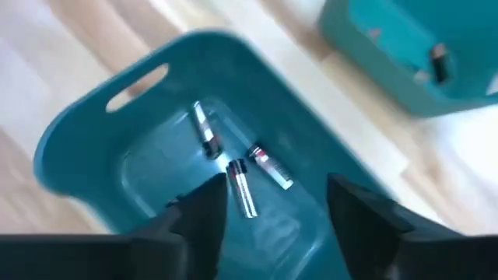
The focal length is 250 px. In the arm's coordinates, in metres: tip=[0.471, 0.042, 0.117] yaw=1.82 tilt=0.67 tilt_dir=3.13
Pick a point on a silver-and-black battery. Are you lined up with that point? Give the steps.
Silver-and-black battery: pixel (237, 169)
Going straight down, the gripper lands at: (236, 199)
Gap right in the picture ≈ 0.000 m
Gap up in the picture ≈ 0.026 m
Picture right, in the arm's axes = (cos(yaw), sin(yaw)) = (cos(1.82), sin(1.82)) = (-0.247, 0.969)
Picture up, in the arm's axes = (-sin(yaw), cos(yaw)) = (-0.969, -0.247)
Move = gap right × picture right + gap up × picture up = 0.000 × (-0.247, 0.969) + 0.026 × (-0.969, -0.247) = (-0.025, -0.006) m
New position = tip + move = (0.471, 0.042) + (-0.025, -0.006) = (0.446, 0.036) m
Distance to move = √((-0.025)² + (-0.006)²) = 0.026 m
Lined up (within 0.02 m)? 0.026 ≥ 0.02, so no
